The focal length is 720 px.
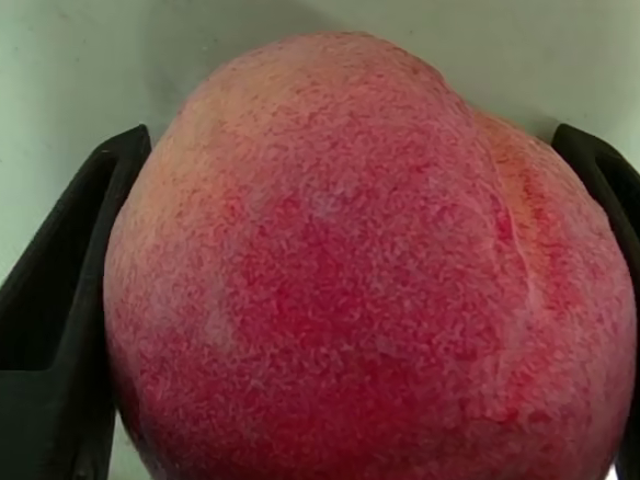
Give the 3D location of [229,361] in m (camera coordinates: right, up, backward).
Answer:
(-0.009, -0.012, -0.075)

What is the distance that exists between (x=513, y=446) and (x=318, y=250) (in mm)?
27

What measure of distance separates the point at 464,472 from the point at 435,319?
0.015 metres

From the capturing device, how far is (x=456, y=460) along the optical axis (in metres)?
0.073

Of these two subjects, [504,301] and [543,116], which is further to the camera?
[543,116]

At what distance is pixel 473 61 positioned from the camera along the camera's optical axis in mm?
122

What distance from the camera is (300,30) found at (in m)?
0.120

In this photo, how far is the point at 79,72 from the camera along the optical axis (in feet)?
0.405

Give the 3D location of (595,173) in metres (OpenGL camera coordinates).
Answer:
(0.042, 0.010, -0.112)

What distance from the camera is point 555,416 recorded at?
75 mm

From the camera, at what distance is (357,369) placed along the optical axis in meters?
0.072

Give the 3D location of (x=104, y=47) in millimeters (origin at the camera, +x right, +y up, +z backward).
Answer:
(-38, 34, -122)

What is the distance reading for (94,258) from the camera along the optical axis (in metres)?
0.097

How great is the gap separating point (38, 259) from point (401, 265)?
2.08 inches

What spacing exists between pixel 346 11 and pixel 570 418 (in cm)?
7.4

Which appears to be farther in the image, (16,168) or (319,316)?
(16,168)

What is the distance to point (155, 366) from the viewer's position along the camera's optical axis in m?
0.080

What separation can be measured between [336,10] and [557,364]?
7.0cm

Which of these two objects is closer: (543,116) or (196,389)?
(196,389)

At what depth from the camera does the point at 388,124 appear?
0.078 meters

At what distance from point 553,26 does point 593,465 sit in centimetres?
7.2
